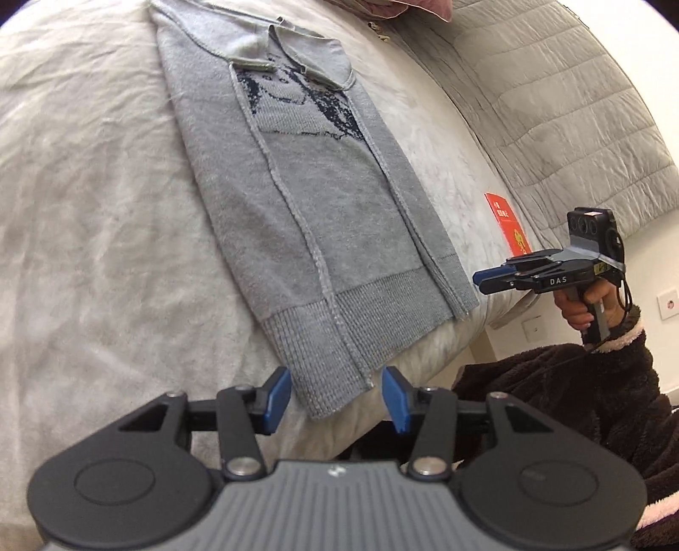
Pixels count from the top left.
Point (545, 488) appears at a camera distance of 1.8 inches.
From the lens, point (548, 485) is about 1.8 inches away.
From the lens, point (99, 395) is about 4.1 inches away.
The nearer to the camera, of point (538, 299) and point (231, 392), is point (231, 392).
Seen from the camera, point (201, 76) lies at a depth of 8.1 inches.
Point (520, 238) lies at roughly 26.1 inches from the camera.
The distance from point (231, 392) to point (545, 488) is 3.6 inches.
